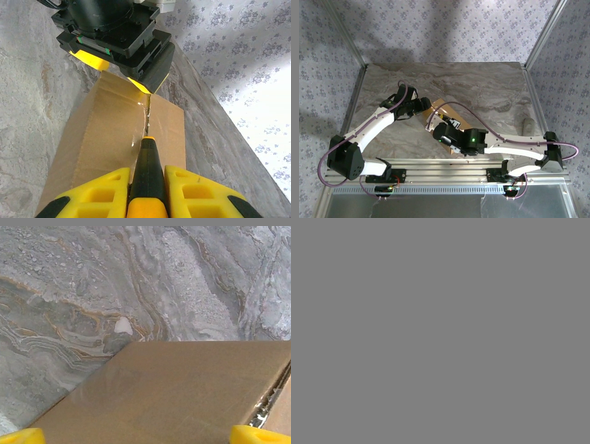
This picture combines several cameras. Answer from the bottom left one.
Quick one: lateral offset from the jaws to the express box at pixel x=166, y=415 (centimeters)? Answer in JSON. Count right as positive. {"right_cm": 1.6}
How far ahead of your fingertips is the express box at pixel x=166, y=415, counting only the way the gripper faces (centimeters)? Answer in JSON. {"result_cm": 2.8}
